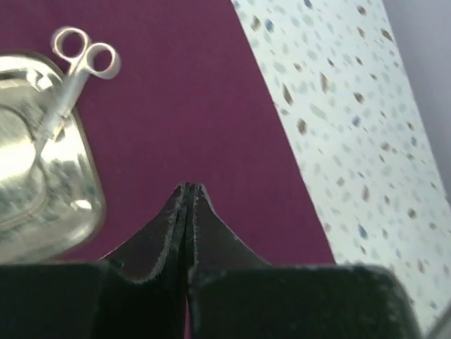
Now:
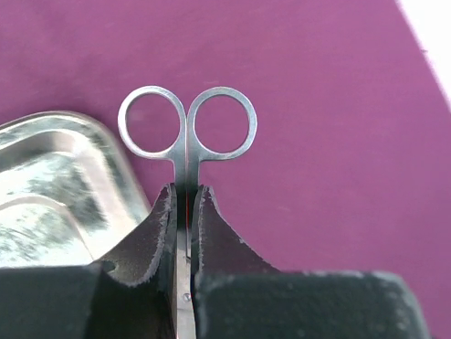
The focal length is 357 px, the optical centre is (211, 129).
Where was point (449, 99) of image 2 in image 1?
[285, 136]
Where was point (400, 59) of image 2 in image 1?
[255, 102]
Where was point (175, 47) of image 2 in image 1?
[120, 50]
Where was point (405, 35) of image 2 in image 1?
[260, 89]
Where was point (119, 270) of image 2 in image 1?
on the gripper
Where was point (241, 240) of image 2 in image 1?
on the gripper
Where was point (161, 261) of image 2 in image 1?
on the gripper
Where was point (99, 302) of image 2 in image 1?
on the gripper
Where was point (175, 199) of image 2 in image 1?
on the gripper
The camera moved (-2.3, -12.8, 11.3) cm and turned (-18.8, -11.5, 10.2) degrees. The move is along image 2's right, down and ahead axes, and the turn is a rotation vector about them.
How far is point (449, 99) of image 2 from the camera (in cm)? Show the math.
In image 1: (285, 136)
Lens distortion: small
With the camera's turn undone = (285, 136) rotated by (18.8, 11.5, -10.2) degrees = (360, -11)
Shift in y = -11 − 99 = -110 px
Pixels from centre = -11 − 129 = -140 px
Depth = (focal length × move down − pixels from centre × move ahead) ÷ shift = (357 × (-12.8) − (-140) × 11.3) ÷ (-110) = (-4569.6 − (-1582)) ÷ (-110) = -2987.6 ÷ (-110) = 27.2 cm
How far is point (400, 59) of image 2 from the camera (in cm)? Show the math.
In image 1: (255, 102)
Lens distortion: small
With the camera's turn undone = (255, 102) rotated by (18.8, 11.5, -10.2) degrees = (321, -44)
Shift in y = -44 − 59 = -103 px
Pixels from centre = -44 − 129 = -173 px
Depth = (focal length × move down − pixels from centre × move ahead) ÷ shift = (357 × (-12.8) − (-173) × 11.3) ÷ (-103) = (-4569.6 − (-1954.9)) ÷ (-103) = -2614.7 ÷ (-103) = 25.4 cm
